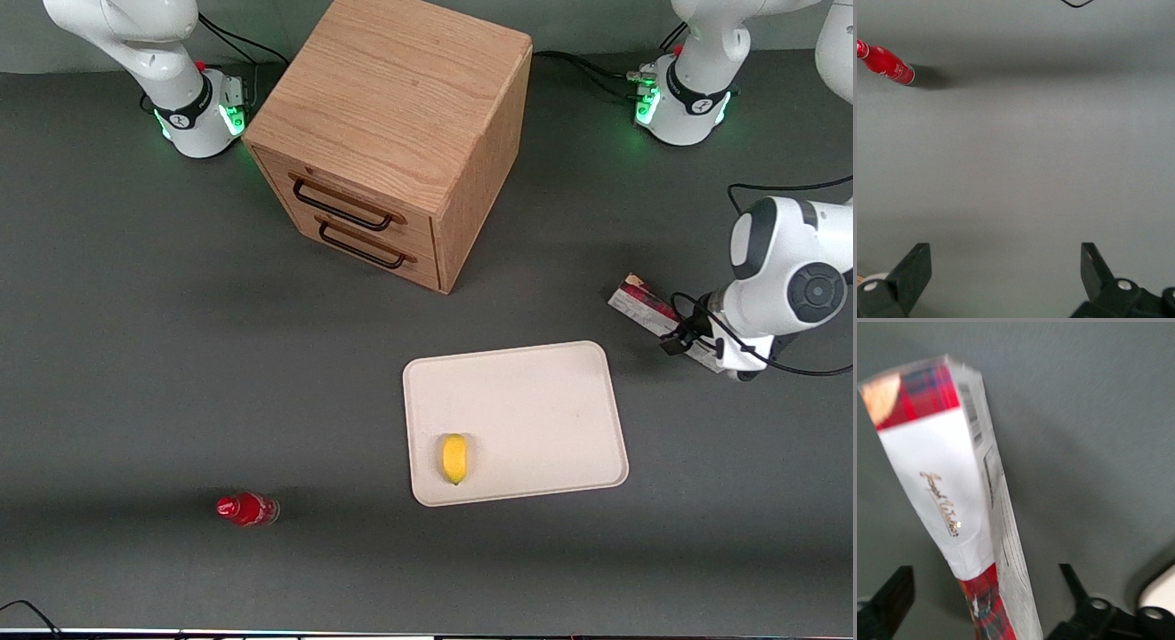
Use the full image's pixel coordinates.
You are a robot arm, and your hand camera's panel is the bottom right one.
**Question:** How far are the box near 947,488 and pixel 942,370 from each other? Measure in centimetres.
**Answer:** 4.6 cm.

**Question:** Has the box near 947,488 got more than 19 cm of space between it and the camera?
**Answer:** No.

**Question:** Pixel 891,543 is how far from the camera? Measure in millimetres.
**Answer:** 222 mm.

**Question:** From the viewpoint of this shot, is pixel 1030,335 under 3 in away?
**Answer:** No.

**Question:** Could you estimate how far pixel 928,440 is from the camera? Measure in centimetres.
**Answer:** 10.0 cm.

